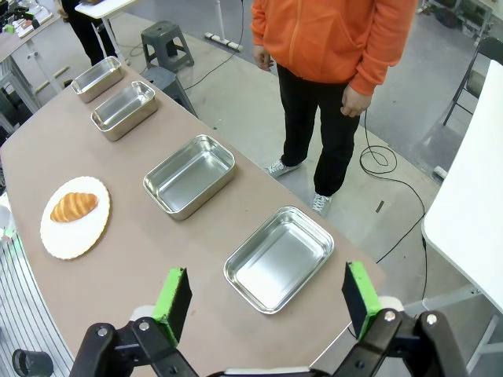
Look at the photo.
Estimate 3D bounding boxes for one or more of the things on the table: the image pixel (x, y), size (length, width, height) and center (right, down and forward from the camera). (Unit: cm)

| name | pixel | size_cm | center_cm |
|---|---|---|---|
| rectangular metal tray | [276, 262] | [18.3, 12.9, 4.7] | [5.0, 13.2, 50.7] |
| rectangular metal tray | [183, 182] | [18.8, 14.2, 5.2] | [-12.8, -2.4, 60.8] |

